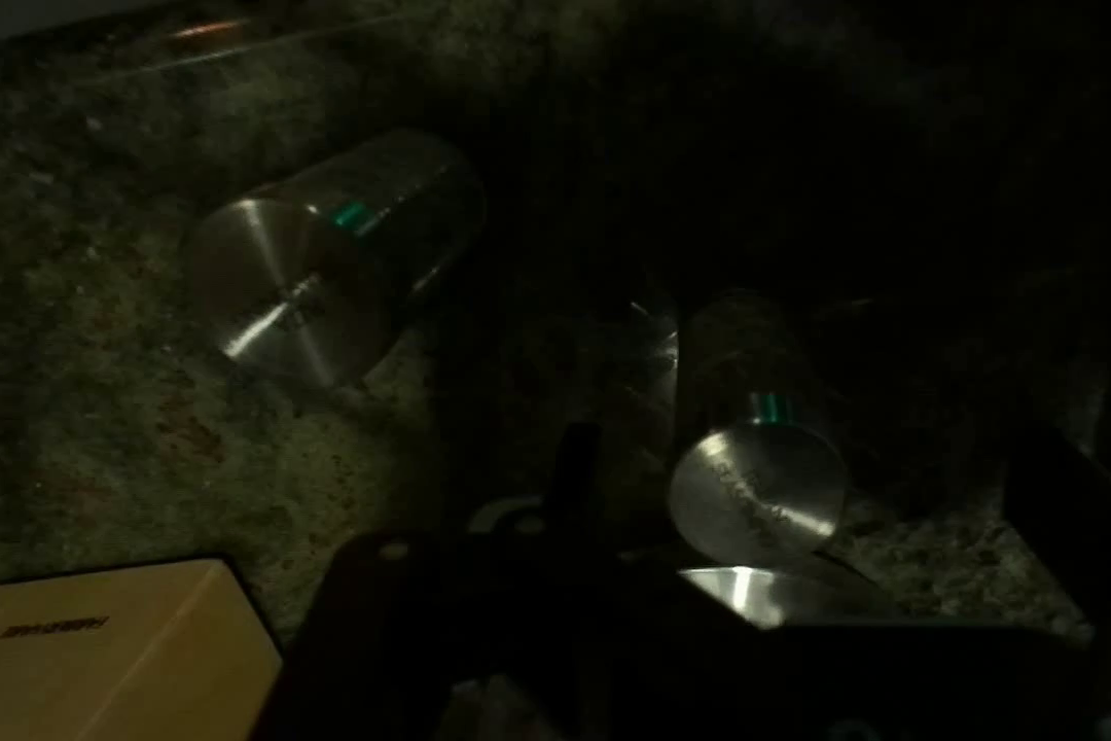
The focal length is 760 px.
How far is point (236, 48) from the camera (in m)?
0.228
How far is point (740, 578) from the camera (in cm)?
28.1
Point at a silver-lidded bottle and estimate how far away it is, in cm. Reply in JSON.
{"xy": [318, 258], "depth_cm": 15.8}
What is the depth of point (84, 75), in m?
0.234
